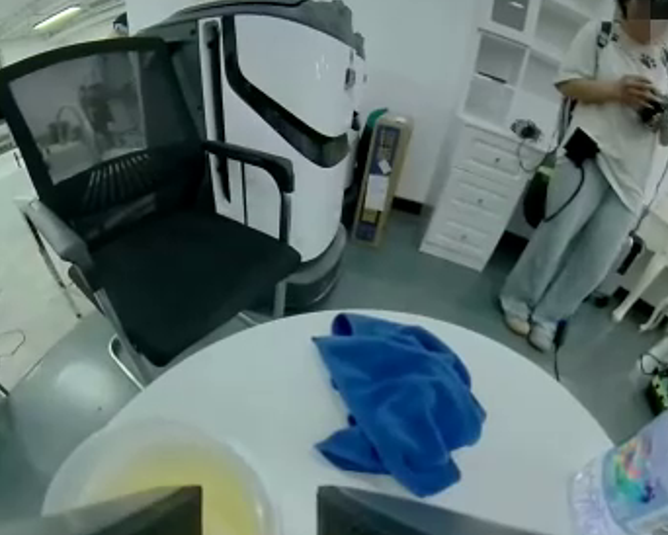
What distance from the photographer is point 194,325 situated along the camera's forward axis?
528 mm

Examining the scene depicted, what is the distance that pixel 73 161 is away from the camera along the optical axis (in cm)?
53.4

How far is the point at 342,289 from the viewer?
1374 millimetres

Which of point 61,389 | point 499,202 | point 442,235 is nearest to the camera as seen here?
point 61,389

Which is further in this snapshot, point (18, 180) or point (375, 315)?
point (18, 180)

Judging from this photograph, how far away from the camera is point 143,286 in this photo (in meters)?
0.577

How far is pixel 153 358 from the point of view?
475mm

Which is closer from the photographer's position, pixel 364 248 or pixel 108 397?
pixel 108 397

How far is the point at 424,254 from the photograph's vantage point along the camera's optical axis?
5.810ft

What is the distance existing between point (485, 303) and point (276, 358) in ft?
5.023

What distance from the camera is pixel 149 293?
1.849ft

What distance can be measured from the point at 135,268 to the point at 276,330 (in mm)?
565

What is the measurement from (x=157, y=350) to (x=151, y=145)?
579 millimetres

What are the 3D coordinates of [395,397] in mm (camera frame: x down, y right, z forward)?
(82, 43, 183)

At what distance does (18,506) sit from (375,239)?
2.002 m

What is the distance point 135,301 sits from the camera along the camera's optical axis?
0.535m

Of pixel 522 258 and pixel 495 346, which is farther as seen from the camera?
pixel 522 258

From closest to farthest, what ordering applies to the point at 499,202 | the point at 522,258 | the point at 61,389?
the point at 61,389 < the point at 522,258 < the point at 499,202

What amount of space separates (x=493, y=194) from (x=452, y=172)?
233 millimetres

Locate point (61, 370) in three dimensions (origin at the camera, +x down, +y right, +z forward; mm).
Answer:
(364, -1089, 810)

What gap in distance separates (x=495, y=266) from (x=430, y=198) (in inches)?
22.77

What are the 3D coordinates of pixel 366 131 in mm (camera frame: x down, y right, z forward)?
(-778, 201, 1727)

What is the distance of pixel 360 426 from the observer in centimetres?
17.1
